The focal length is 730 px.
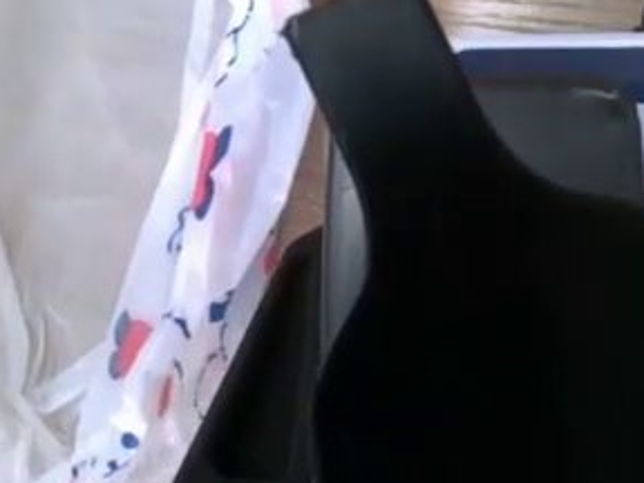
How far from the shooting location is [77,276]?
0.307 meters

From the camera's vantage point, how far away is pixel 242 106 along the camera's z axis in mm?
205

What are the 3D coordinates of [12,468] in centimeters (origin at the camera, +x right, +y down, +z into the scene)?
(-12.2, 9.0, 29.4)

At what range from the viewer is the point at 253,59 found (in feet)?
0.667

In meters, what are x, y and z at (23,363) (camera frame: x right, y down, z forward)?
(-0.125, 0.052, 0.317)

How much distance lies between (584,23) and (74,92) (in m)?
0.203

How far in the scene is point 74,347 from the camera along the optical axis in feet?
0.998

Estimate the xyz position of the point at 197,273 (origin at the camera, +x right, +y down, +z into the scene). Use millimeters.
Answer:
(-35, 9, 213)

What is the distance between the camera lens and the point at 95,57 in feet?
0.998

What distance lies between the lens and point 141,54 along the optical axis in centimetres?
29.1

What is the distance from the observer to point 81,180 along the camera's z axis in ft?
1.010

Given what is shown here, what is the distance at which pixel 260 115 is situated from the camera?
20.9 cm

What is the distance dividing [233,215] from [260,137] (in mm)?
24

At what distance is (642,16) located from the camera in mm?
202
